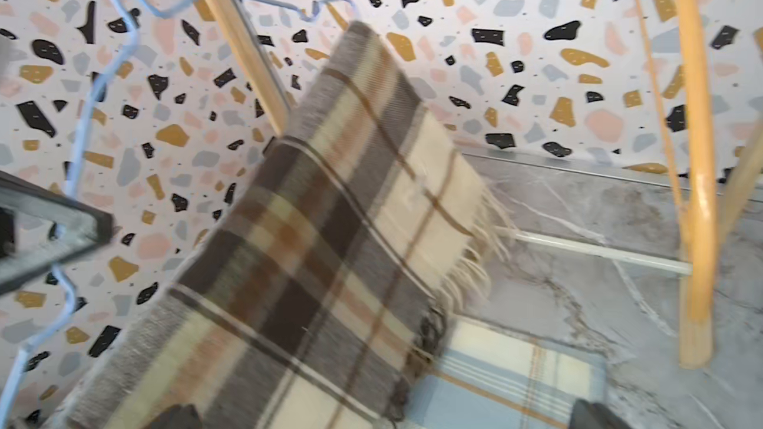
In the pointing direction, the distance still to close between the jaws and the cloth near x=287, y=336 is 166 millimeters.
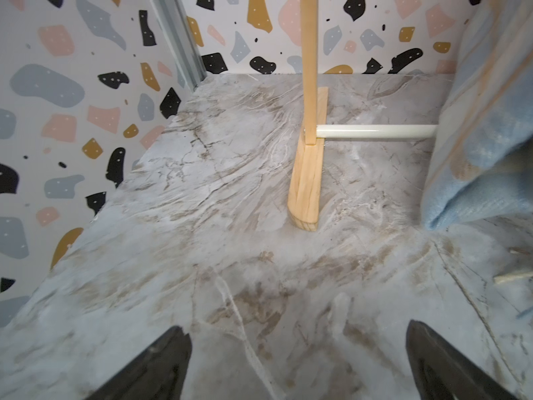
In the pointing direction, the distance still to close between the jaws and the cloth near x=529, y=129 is 46 millimeters.
